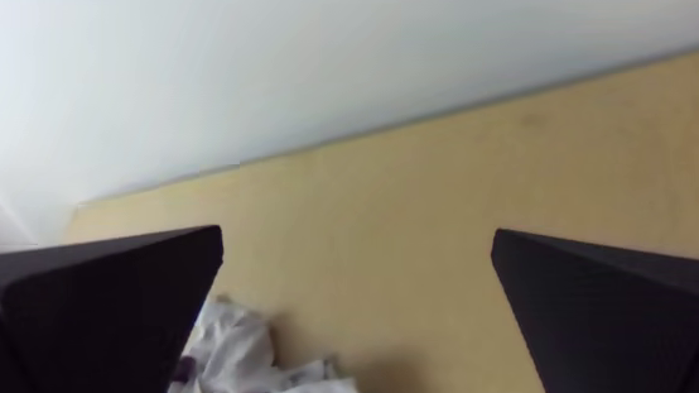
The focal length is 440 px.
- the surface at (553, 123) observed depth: 17.8 inches
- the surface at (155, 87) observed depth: 22.2 inches
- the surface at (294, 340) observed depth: 17.4 inches
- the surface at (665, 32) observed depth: 16.7 inches
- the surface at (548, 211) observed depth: 15.8 inches
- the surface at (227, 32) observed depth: 19.1 inches
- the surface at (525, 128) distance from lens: 18.4 inches
